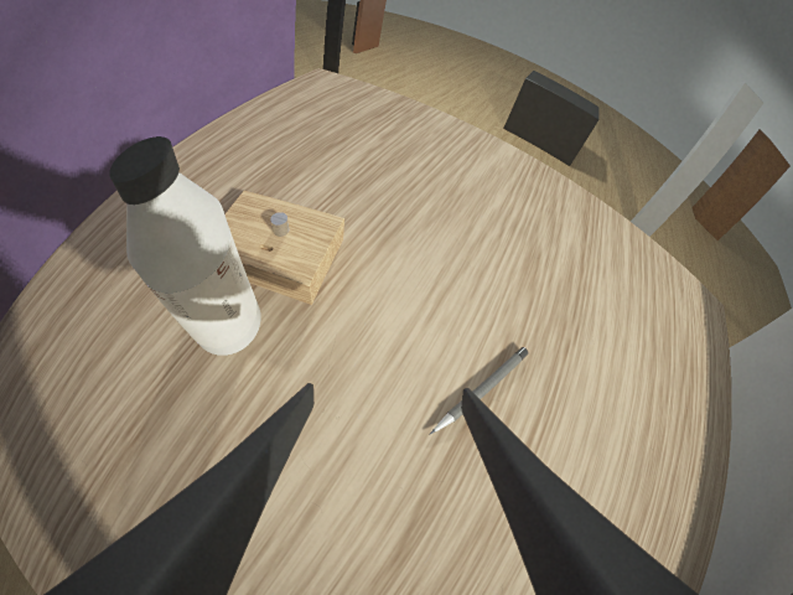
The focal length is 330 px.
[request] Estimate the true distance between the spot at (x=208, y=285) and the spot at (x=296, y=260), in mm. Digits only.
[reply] 88
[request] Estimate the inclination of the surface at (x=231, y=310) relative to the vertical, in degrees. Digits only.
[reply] 0
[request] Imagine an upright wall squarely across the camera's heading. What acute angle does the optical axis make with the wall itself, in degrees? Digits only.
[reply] 31
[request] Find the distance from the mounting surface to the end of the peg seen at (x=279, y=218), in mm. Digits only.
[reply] 13
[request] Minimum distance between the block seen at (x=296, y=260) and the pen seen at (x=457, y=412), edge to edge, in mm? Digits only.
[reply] 128
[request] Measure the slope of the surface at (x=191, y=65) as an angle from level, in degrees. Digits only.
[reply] 90
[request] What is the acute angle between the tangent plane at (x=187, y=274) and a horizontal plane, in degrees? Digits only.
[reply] 89
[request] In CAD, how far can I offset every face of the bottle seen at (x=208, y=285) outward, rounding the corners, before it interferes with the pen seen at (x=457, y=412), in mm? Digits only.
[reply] 142
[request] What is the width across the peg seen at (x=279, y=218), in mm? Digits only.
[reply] 13
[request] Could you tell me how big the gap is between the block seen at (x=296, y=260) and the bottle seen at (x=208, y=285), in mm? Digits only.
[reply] 8
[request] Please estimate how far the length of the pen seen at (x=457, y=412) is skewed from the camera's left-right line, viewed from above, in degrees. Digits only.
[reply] 37
